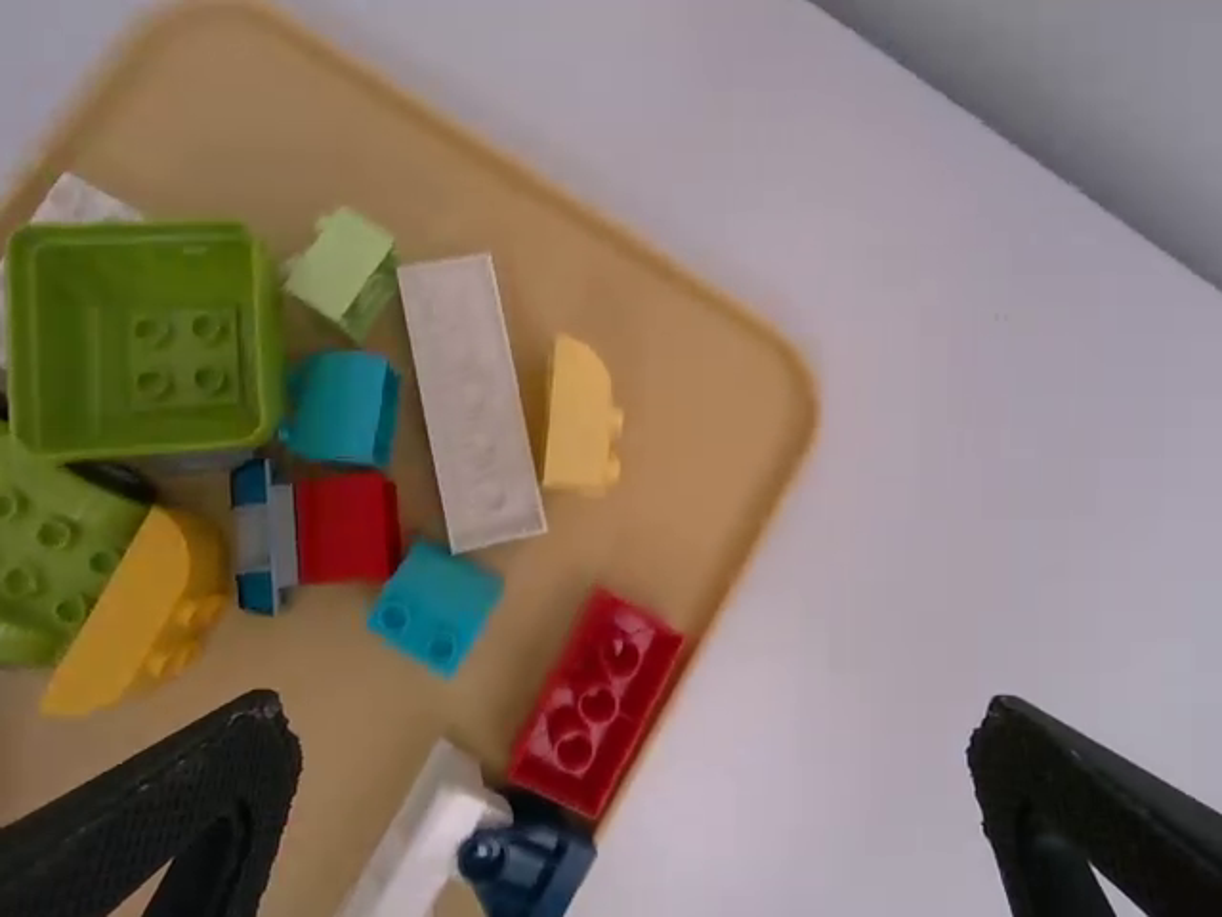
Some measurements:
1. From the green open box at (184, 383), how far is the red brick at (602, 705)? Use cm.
approx. 16.4 cm
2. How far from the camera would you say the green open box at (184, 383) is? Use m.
approx. 0.226 m
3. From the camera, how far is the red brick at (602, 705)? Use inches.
approx. 9.3 in
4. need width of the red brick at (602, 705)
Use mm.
approx. 36 mm
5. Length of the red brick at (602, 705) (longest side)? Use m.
approx. 0.066 m
